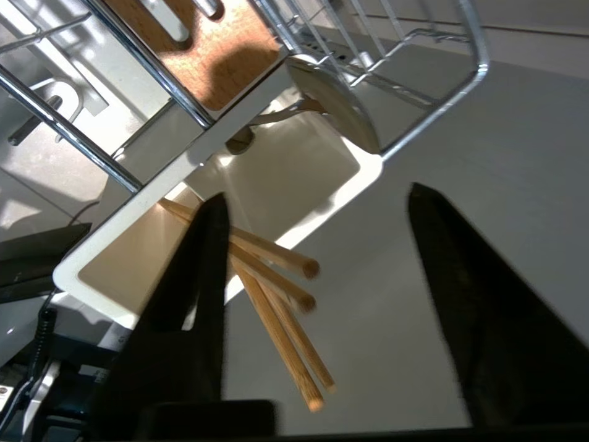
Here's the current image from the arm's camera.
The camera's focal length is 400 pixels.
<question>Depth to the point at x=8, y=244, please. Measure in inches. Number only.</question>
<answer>30.3</answer>
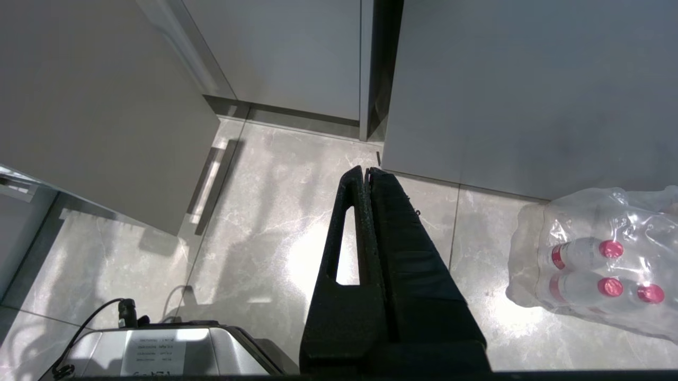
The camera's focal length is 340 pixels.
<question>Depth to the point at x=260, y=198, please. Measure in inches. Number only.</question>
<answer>34.3</answer>
